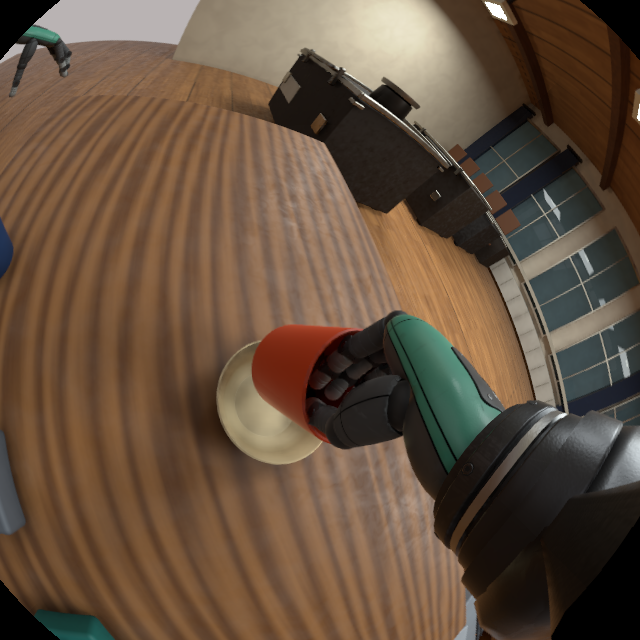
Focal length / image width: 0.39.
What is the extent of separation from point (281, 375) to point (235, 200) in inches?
14.33

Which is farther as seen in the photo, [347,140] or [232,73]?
[232,73]

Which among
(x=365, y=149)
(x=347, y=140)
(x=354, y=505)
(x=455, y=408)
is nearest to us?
(x=455, y=408)

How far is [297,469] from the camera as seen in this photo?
10.97 inches

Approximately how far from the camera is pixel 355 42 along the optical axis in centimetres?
225.3

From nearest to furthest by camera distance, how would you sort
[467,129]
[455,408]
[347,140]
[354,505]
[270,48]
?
[455,408]
[354,505]
[347,140]
[270,48]
[467,129]

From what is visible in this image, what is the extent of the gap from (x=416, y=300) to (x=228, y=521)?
2.174m

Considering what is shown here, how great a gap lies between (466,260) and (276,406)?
482.3 centimetres

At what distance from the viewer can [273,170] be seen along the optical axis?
1.647 feet

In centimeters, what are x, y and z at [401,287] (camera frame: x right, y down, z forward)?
(69.8, -27.8, 203.7)

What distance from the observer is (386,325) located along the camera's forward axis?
13.5cm

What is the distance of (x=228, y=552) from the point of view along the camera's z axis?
18.2cm

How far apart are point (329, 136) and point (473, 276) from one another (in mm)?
3671

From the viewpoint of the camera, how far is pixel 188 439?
0.225 metres

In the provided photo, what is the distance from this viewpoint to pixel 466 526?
1.57 inches

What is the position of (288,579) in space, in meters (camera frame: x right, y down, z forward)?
(-0.041, 0.338, 0.194)

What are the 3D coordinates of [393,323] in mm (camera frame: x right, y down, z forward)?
(39, 2, 127)

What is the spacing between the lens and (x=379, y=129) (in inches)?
54.28

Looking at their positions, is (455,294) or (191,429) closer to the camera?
(191,429)

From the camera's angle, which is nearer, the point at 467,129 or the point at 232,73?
the point at 232,73

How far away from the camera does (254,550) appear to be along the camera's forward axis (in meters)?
0.199

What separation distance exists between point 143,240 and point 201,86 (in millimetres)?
3283

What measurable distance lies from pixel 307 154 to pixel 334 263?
1.380 feet
